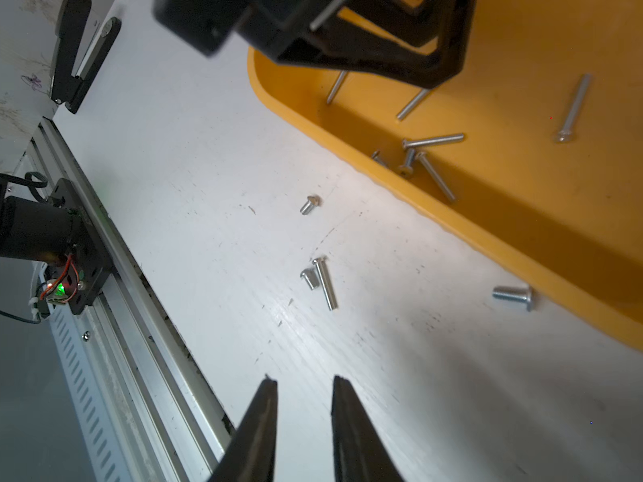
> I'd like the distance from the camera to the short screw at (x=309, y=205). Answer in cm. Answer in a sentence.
The distance between the lens and the short screw at (x=309, y=205) is 19.0 centimetres.
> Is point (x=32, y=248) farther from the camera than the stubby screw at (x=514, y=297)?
Yes.
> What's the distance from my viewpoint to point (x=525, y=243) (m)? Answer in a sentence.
Measured from the camera, point (x=525, y=243) is 0.141 metres away.
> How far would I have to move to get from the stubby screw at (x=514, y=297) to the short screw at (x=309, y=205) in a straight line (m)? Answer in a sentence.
The vector from the stubby screw at (x=514, y=297) to the short screw at (x=309, y=205) has a length of 0.123 metres.
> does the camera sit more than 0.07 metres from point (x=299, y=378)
Yes.
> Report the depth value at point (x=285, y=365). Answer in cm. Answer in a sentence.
The estimated depth of point (x=285, y=365) from the camera is 17.9 centimetres.
